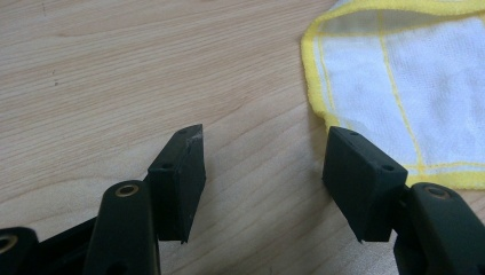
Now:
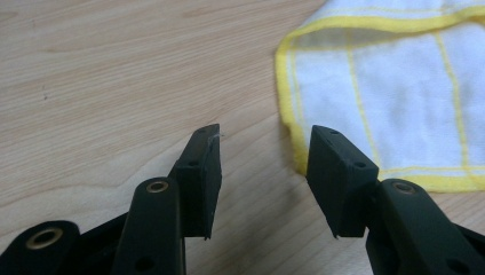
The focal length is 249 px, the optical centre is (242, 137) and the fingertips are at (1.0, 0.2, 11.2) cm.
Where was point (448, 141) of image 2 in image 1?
out of view
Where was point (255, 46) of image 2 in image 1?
[279, 32]
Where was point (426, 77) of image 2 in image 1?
[472, 64]
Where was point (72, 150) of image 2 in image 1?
[85, 139]
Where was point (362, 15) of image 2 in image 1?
out of view
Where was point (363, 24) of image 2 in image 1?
[401, 6]
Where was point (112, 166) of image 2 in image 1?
[128, 157]
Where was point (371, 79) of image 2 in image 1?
[408, 67]
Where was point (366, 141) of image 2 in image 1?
[406, 133]
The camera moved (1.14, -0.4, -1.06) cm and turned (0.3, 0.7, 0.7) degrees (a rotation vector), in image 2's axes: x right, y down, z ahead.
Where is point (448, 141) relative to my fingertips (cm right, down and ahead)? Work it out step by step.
Same point in image 1: out of view, so can't triangulate
Estimated depth ≈ 12.3 cm
Right of the camera = (x - centre x) × depth / focal length = (448 - 242) × 12.3 / 249 = 10.2 cm
Down from the camera = (y - centre y) × depth / focal length = (141 - 137) × 12.3 / 249 = 0.2 cm
Offset = (right, down, depth) - fingertips = (10.2, 0.2, 12.3) - (1.0, 0.2, 11.2) = (9.2, 0.0, 1.1) cm
Would closing now pinch that exact spot? no
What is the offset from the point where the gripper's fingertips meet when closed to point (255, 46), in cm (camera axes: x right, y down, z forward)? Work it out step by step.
Same point in image 1: (279, 32)
Lens distortion: small
Without the rotation = (279, 32) rotated by (-0.3, -0.7, -0.7) degrees = (275, 33)
Shift in x = 275 - 255 = 20 px
Pixels from centre = 275 - 242 = 33 px
Depth = (focal length × move right - pixels from centre × move ahead) / shift = (249 × 1.14 - 33 × (-1.06)) / 20 = (283.86 - (-34.98)) / 20 = 318.84 / 20 = 15.9 cm
Right of the camera = (x - centre x) × depth / focal length = (255 - 242) × 15.9 / 249 = 0.8 cm
Down from the camera = (y - centre y) × depth / focal length = (46 - 137) × 15.9 / 249 = -5.8 cm
Offset = (right, down, depth) - fingertips = (0.8, -5.8, 15.9) - (1.0, 0.2, 11.2) = (-0.2, -6.0, 4.7) cm
Would closing now pinch that exact spot? no
